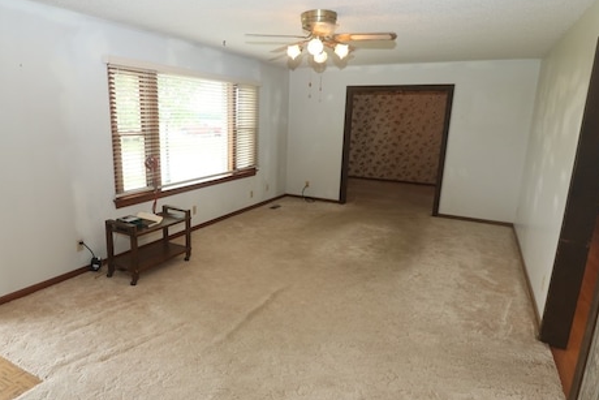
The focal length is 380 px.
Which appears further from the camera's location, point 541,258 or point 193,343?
point 541,258

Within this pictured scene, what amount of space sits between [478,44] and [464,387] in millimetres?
3369

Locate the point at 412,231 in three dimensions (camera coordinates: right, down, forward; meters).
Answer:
(1.41, 0.40, 5.04)

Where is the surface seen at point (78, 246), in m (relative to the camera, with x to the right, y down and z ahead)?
(-1.95, 0.41, 3.18)

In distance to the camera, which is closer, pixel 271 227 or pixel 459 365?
pixel 459 365

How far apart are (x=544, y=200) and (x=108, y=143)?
3.76 metres

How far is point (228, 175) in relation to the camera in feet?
16.8

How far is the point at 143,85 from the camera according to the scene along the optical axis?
359cm

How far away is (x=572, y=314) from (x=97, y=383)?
2901mm

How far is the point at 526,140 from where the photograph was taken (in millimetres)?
5245

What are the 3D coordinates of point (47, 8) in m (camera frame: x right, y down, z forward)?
(-1.88, -1.43, 2.68)

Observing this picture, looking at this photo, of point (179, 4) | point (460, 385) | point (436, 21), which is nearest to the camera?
point (460, 385)

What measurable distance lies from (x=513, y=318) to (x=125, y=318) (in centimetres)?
284

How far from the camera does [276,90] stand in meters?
5.92

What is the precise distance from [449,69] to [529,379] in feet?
14.0

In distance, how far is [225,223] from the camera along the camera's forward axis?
196 inches

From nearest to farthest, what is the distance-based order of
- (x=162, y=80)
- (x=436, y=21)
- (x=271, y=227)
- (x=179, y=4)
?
1. (x=179, y=4)
2. (x=436, y=21)
3. (x=162, y=80)
4. (x=271, y=227)

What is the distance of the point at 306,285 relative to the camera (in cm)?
330

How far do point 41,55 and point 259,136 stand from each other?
3.26 metres

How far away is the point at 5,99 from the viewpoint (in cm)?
251

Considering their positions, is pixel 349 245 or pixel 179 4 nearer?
pixel 179 4

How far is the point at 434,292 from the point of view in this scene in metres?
3.32

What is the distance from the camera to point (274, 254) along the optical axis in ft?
13.1
